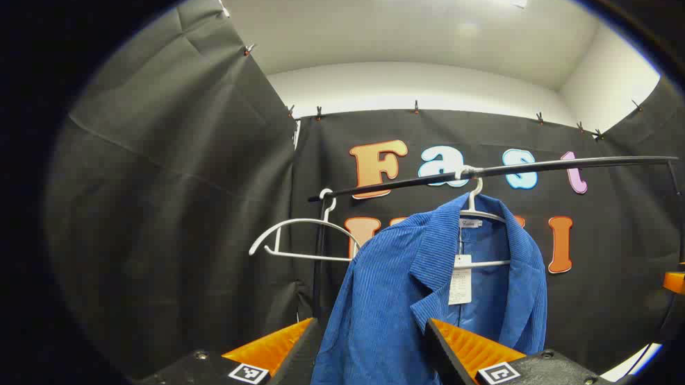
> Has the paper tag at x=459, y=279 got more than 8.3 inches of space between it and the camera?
Yes
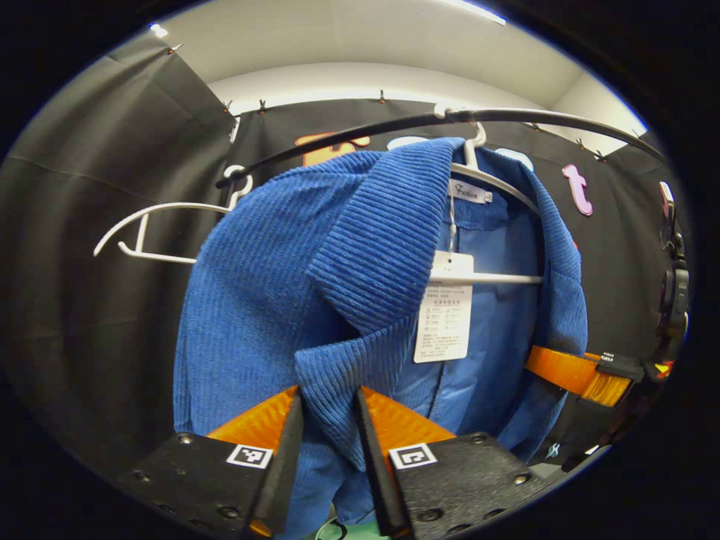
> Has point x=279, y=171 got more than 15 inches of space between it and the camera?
Yes
